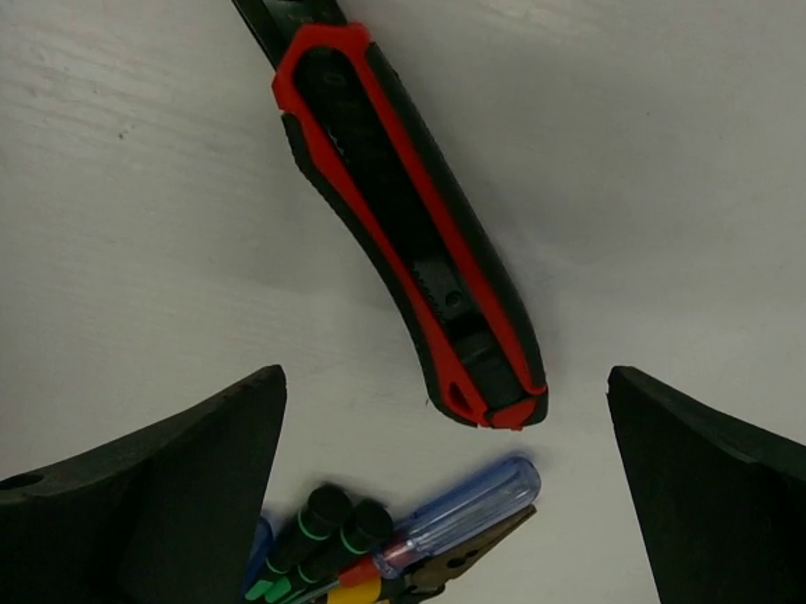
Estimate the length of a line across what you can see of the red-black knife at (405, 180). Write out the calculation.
True size ≈ 3.1 cm
Edges: (340, 218), (443, 160)
Size in the image = sqrt((443 - 340)^2 + (218 - 160)^2) = 118 px
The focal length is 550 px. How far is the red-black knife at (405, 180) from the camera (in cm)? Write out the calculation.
Distance from the camera = focal length * true size / size in the image = 550 * 3.1 / 118 = 14.4 cm
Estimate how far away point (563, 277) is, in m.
0.180
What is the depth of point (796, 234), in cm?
18.0
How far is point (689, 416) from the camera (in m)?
0.101
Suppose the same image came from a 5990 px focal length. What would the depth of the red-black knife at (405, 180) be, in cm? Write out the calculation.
Distance from the camera = focal length * true size / size in the image = 5990 * 3.1 / 118 = 157.4 cm
